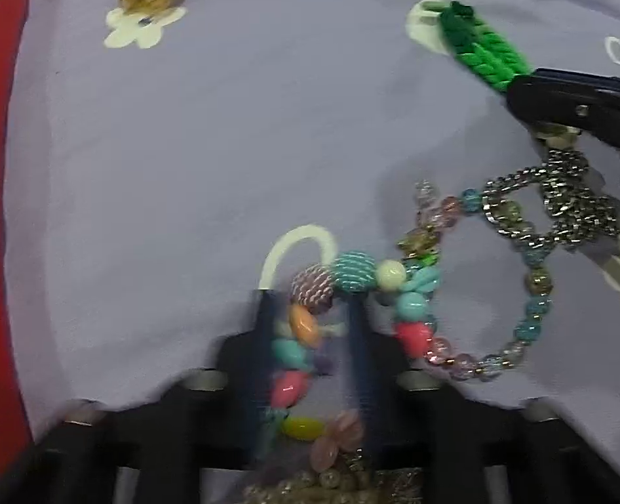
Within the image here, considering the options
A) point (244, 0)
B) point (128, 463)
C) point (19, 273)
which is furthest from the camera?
point (244, 0)

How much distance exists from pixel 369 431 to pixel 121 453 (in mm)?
49

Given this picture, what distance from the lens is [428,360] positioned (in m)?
0.116

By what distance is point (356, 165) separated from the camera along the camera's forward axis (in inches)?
5.68

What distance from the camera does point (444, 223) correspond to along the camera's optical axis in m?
0.138

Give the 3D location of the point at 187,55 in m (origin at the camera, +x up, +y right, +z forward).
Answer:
(0.084, -0.054, 0.156)

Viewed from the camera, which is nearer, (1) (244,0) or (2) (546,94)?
(2) (546,94)

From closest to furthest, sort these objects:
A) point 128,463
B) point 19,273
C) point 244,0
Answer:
point 128,463 → point 19,273 → point 244,0

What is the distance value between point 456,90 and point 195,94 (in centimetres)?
11.2

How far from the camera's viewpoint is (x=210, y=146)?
0.143 metres

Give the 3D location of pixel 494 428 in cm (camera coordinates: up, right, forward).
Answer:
(-3.6, 3.6, 7.0)

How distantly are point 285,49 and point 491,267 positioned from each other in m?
0.122

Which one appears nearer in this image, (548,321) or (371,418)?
(371,418)

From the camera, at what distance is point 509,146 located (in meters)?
0.153

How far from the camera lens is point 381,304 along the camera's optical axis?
12.5cm

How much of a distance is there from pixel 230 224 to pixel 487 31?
0.499ft

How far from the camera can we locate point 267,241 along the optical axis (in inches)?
5.20

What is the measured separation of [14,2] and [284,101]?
16.7cm

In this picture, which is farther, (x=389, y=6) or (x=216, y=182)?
(x=389, y=6)

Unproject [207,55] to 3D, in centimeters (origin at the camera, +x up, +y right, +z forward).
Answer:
(8.4, -4.5, 15.6)

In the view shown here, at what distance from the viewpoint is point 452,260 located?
0.134 metres

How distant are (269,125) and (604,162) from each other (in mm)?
157

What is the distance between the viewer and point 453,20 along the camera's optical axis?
0.533 ft
